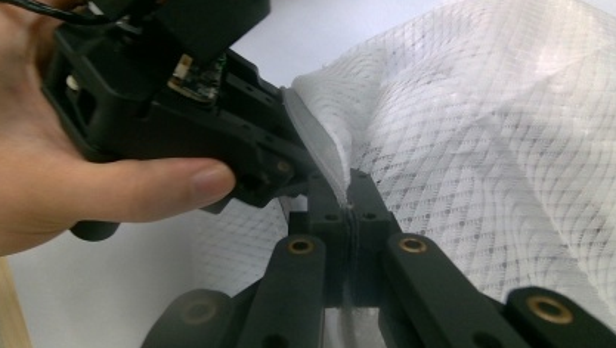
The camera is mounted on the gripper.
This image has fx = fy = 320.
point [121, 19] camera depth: 7.8 cm.
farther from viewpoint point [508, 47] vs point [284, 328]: Point [508, 47].
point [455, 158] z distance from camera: 18.1 cm.
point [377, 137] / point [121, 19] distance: 13.9 cm.
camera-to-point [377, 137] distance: 18.6 cm.
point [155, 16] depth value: 7.2 cm.
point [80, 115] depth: 7.7 cm.
